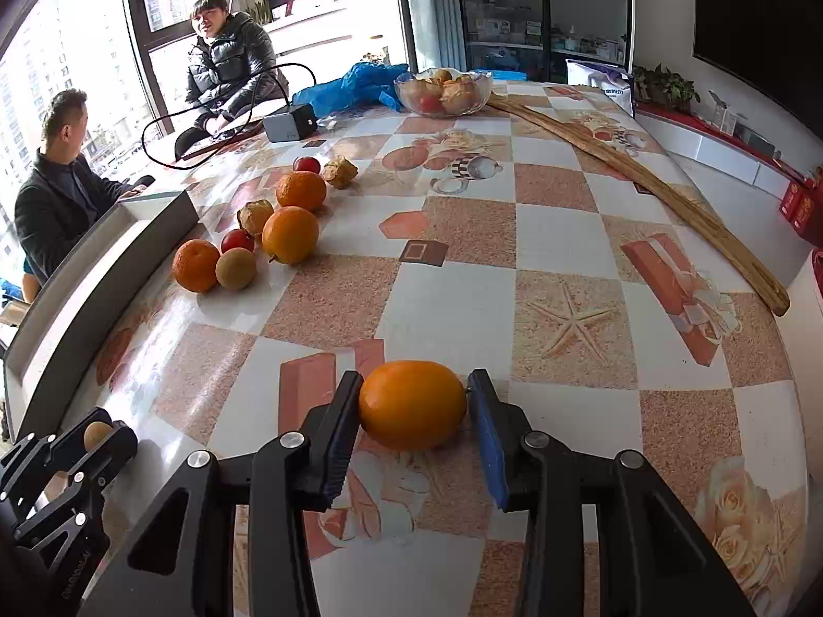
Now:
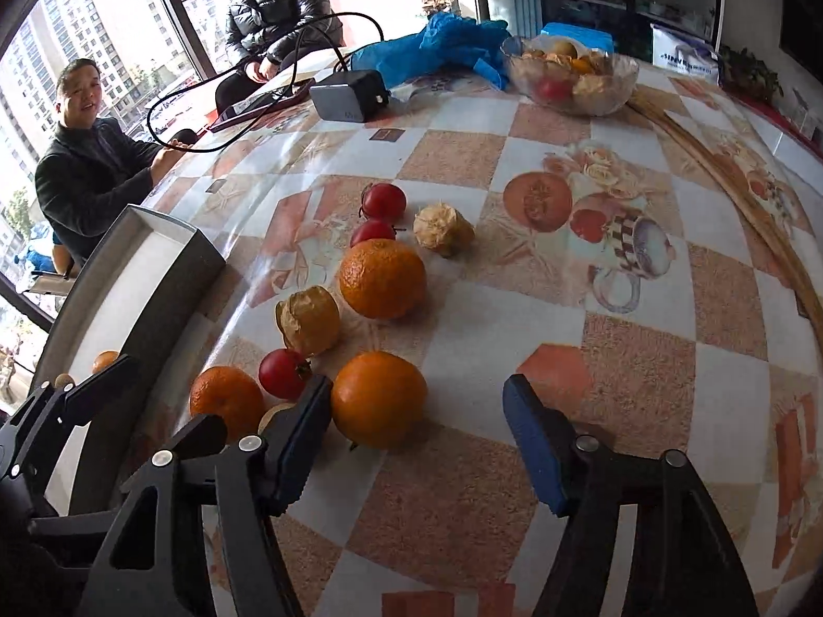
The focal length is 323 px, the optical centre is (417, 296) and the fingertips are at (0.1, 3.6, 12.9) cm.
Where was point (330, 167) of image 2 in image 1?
[275, 164]
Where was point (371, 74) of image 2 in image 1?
[306, 106]
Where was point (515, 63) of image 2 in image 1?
[400, 88]
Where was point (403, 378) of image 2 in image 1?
[304, 213]
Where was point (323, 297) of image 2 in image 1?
[266, 204]
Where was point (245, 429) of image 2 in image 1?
[207, 269]
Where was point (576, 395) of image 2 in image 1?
[418, 230]
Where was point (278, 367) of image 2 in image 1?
[234, 236]
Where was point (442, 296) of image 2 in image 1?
[336, 204]
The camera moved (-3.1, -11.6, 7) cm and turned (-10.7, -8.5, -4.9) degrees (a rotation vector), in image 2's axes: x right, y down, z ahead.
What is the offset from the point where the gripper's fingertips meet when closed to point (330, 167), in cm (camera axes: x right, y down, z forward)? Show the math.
Match in image 1: (275, 164)
Lens distortion: too large to triangulate
Depth ≈ 22.8 cm
Right of the camera ≈ -6.7 cm
Down from the camera ≈ -10.0 cm
From the fingertips = (right, down, depth) - fingertips = (-6.7, -10.0, 22.8) - (0.1, 3.6, 12.9) = (-6.8, -13.6, 9.9) cm
Would the fingertips close on that exact spot? no
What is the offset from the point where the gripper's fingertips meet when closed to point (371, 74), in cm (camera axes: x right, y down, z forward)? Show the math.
Match in image 1: (306, 106)
Lens distortion: too large to triangulate
Depth ≈ 23.6 cm
Right of the camera ≈ -4.1 cm
Down from the camera ≈ -19.8 cm
From the fingertips = (right, down, depth) - fingertips = (-4.1, -19.8, 23.6) - (0.1, 3.6, 12.9) = (-4.2, -23.4, 10.7) cm
Would the fingertips close on that exact spot? no
